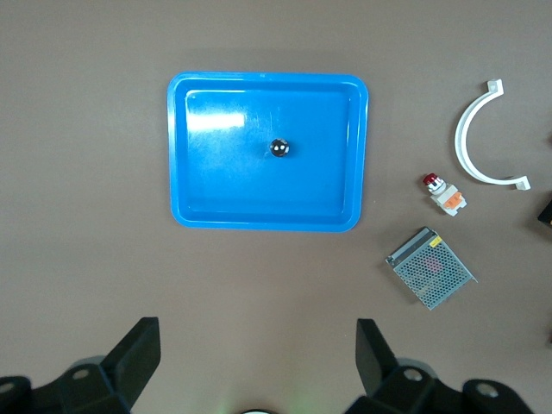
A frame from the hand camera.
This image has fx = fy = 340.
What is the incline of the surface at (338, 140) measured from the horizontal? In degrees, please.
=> 0
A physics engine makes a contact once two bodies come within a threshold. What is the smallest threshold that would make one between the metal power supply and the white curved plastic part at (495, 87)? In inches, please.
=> 4.4
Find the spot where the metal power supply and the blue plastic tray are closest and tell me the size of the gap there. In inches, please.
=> 3.7
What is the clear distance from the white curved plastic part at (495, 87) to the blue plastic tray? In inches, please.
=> 6.2
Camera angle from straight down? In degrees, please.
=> 11
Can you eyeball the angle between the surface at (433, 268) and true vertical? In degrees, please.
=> 88
